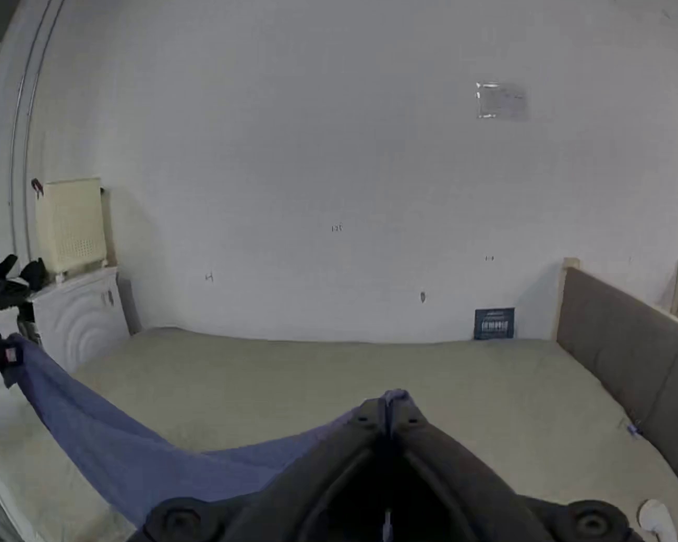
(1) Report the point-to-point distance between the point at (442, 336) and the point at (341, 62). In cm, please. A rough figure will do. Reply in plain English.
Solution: About 120 cm.
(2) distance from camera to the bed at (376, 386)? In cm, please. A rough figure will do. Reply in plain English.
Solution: 87 cm from the camera.
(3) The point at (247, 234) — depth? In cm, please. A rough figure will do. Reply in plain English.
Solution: Roughly 125 cm from the viewpoint.
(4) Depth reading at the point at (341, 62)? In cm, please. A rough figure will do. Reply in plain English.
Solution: Maybe 100 cm.
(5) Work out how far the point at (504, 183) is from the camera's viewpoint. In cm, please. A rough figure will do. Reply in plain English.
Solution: 97 cm or so.
